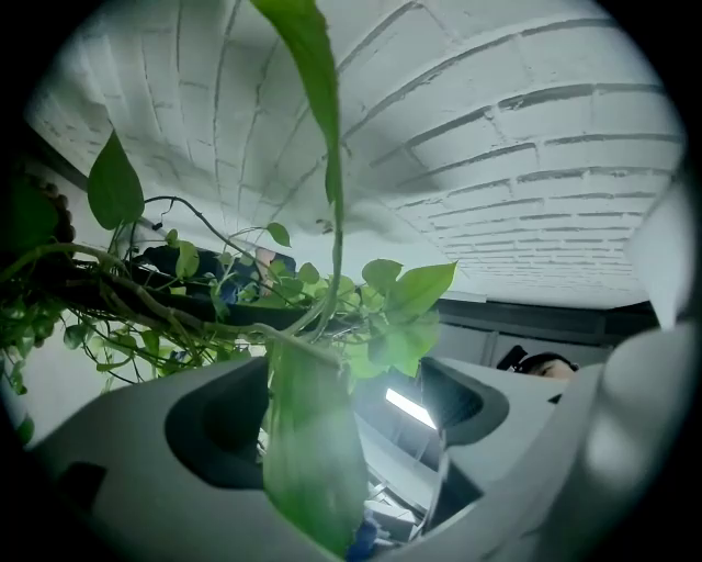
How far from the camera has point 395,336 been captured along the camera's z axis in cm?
34.5

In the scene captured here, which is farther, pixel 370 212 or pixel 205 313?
pixel 370 212

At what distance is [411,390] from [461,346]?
1.263 m

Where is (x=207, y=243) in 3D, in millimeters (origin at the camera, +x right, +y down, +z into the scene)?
(-1450, -365, 1365)

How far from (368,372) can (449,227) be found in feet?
1.464

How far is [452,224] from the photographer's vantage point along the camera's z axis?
37.9 cm

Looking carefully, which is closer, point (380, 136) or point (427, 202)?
point (380, 136)

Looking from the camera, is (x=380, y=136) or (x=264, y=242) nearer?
(x=380, y=136)

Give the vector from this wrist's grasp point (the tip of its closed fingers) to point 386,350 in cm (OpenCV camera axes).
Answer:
(7.1, 10.2, 22.6)

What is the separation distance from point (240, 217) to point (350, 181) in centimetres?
54.4

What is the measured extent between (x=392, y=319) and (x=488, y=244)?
38.8cm

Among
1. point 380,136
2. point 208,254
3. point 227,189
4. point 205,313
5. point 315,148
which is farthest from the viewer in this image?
point 208,254

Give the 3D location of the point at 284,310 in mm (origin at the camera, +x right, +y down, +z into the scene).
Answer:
(-183, 88, 441)

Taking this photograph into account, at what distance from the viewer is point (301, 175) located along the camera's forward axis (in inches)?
12.08

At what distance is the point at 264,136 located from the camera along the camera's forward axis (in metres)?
0.208

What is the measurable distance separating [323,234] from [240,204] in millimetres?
321

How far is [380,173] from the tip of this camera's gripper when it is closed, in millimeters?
298

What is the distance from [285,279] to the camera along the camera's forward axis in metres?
0.510

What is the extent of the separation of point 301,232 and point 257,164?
38.1 centimetres

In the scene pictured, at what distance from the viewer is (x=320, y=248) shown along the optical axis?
2.847ft

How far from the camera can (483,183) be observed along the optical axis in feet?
0.715

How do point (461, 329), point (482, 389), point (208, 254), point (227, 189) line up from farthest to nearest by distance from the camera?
point (461, 329) > point (208, 254) > point (227, 189) > point (482, 389)

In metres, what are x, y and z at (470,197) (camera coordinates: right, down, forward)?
(0.234, -0.160, 0.262)

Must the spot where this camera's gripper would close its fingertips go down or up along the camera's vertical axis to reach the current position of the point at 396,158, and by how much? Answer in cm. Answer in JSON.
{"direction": "up", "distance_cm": 24.7}

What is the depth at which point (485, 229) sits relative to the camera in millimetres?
352

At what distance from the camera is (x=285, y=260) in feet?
4.328

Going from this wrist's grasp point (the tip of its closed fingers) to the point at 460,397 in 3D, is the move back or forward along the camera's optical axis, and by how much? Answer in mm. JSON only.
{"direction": "back", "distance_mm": 59}
